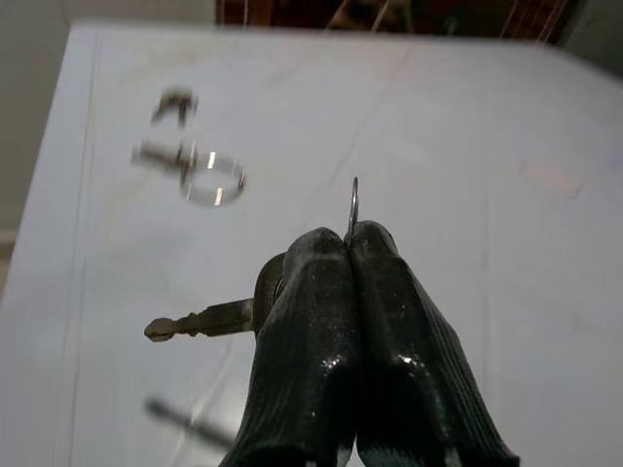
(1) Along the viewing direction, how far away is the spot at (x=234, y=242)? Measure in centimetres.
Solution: 21.7 centimetres
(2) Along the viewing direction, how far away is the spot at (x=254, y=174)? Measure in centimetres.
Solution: 26.8 centimetres
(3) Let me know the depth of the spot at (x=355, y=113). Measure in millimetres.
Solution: 374 millimetres
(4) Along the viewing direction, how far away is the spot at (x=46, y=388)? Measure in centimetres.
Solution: 14.6 centimetres
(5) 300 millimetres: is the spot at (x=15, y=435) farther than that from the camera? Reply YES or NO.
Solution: NO
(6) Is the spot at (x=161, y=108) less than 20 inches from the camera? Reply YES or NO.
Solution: YES
